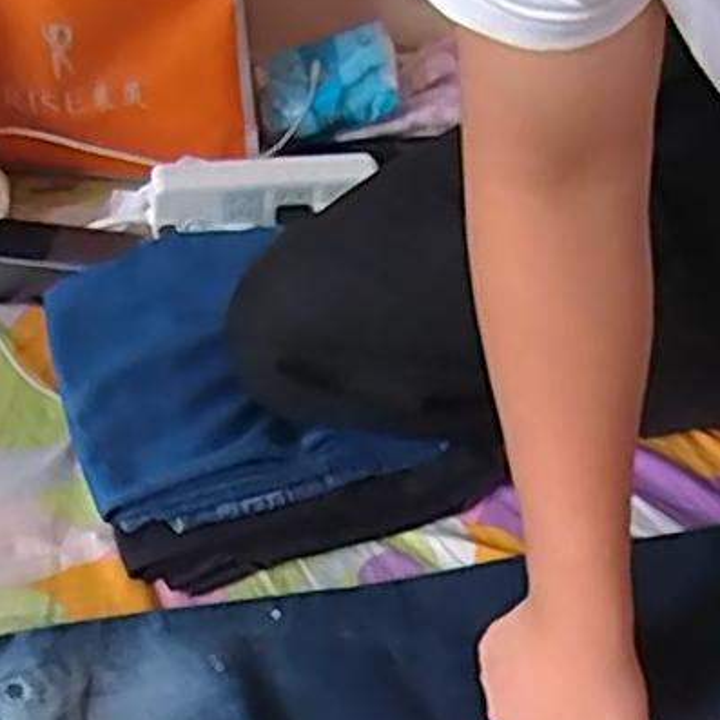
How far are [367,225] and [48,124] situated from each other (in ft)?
1.16

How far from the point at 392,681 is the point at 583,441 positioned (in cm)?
22.6

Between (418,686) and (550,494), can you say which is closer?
(550,494)

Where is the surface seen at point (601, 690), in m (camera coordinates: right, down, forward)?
(0.117, 0.161, 0.530)

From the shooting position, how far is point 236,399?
74.8cm

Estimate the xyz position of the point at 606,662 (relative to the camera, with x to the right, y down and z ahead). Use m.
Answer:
(0.119, 0.147, 0.527)

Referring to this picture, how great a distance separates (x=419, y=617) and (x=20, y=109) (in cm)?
52.9

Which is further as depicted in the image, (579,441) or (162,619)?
(162,619)

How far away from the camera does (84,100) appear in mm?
889

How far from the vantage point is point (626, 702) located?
53.6 cm

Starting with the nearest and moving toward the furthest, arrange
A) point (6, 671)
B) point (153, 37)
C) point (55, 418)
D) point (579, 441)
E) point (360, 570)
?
point (579, 441), point (6, 671), point (360, 570), point (55, 418), point (153, 37)

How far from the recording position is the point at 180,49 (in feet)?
2.96

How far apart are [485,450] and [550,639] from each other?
8.51 inches

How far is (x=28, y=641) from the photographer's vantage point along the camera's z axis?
62.9cm

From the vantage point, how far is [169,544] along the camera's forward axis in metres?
0.68

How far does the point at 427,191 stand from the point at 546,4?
31.6 centimetres

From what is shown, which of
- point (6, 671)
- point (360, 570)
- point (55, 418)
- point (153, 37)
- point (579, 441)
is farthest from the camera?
point (153, 37)

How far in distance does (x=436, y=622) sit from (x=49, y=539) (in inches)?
10.13

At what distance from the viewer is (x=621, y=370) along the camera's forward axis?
1.632 ft

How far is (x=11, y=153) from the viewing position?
917mm

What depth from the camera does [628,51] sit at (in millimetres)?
425

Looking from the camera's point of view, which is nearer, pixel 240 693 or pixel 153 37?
pixel 240 693

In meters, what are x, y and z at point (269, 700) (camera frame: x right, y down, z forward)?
(-0.053, 0.198, 0.625)
